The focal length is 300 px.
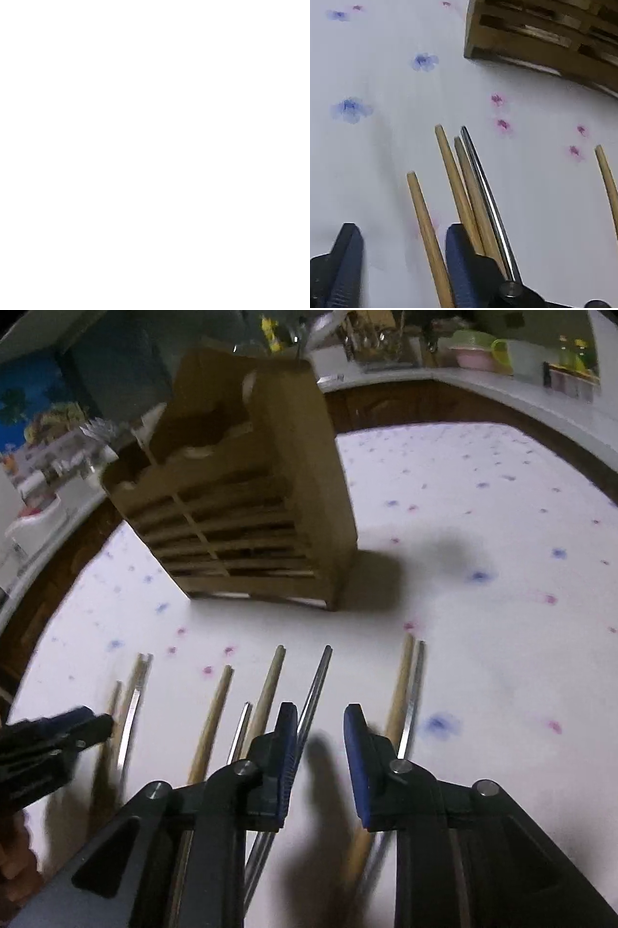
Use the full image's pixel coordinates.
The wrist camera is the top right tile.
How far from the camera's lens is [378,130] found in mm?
147

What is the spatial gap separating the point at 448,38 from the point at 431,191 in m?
0.11

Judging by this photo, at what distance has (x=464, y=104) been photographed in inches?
6.65

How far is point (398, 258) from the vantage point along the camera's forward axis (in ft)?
0.39

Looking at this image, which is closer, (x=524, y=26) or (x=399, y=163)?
(x=399, y=163)

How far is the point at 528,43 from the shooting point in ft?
0.59

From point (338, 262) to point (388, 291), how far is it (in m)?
0.03

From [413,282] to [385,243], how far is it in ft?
0.07

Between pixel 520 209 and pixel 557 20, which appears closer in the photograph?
pixel 520 209

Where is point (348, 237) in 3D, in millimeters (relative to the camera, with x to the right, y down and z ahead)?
(-43, 32, 106)

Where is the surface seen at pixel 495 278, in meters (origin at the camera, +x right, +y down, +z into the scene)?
(0.011, 0.037, 0.087)

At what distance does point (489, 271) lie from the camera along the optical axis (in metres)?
0.09

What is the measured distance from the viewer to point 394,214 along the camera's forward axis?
0.416ft

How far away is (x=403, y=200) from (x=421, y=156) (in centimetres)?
2.5

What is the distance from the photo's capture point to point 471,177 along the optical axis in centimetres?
14.6

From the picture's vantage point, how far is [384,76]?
0.17m

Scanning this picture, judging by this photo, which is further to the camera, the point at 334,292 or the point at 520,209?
the point at 520,209
